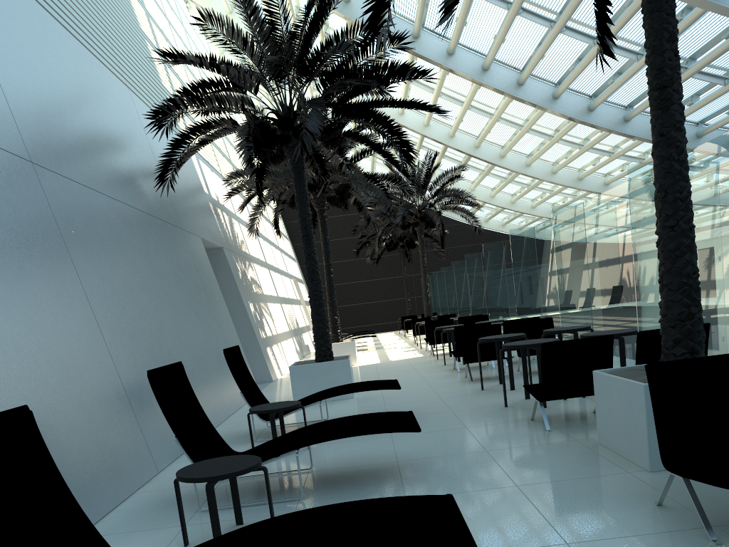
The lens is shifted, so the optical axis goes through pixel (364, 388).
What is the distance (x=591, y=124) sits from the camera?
51.9 ft

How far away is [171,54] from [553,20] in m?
8.18

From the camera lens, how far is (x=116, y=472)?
18.1ft

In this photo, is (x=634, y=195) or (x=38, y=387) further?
(x=634, y=195)

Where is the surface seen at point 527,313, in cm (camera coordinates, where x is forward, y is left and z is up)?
(1279, -337, 157)

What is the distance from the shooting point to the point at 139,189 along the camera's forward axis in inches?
366

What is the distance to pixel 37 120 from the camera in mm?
6488

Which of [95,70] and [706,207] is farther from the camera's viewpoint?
[95,70]

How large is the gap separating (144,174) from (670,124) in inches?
311

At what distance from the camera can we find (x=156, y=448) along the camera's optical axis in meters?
6.57

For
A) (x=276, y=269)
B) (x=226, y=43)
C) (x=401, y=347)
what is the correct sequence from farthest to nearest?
(x=276, y=269)
(x=401, y=347)
(x=226, y=43)

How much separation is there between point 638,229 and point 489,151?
16.1 meters

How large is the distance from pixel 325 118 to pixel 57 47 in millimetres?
3826

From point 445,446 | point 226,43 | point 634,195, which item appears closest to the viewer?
point 445,446

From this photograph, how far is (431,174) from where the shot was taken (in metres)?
22.0

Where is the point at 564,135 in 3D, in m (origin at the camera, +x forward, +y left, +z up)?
(18.01, -5.79, 7.35)

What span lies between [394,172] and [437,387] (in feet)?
49.6

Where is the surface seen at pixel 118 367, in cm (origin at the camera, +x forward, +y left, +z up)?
(634, 251, 22)

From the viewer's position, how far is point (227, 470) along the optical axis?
12.9 feet

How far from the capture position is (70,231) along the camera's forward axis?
20.8 ft

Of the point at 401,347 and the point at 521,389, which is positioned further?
the point at 401,347

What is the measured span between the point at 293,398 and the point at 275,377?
195 inches

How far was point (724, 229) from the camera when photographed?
6.13 m
